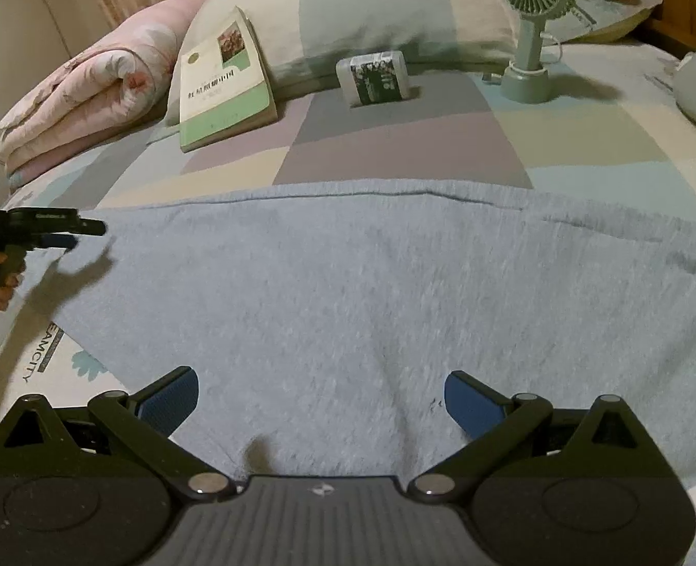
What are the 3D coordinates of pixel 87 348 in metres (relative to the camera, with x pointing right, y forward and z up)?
(-0.234, 0.285, -0.059)

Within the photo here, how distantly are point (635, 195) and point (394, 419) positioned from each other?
10.40 inches

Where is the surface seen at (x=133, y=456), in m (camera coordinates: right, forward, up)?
(-0.042, 0.062, -0.035)

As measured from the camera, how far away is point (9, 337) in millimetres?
334

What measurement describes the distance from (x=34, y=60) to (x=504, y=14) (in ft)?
8.336

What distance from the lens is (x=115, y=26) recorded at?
5.886ft

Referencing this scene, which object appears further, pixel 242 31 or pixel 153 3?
pixel 153 3

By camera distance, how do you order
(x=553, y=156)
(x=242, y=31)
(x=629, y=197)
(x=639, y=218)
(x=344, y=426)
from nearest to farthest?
1. (x=344, y=426)
2. (x=639, y=218)
3. (x=629, y=197)
4. (x=553, y=156)
5. (x=242, y=31)

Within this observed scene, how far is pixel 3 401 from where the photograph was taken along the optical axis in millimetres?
261

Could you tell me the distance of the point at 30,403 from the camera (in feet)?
0.218

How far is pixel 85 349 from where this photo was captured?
285mm

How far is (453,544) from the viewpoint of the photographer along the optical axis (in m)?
0.043

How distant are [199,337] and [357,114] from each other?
34.4 centimetres

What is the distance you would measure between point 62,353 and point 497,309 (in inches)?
14.76

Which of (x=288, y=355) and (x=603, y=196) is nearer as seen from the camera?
(x=288, y=355)

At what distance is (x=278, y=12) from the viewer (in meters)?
0.521

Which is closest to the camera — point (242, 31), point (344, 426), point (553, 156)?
point (344, 426)

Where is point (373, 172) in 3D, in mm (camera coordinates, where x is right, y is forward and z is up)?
(25, 349, 103)

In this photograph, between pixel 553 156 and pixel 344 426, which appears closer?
pixel 344 426

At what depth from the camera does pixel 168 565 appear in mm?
36

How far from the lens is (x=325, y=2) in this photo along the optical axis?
49.6 cm

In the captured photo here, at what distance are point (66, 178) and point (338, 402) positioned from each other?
0.917 meters

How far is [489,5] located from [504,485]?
0.620 metres
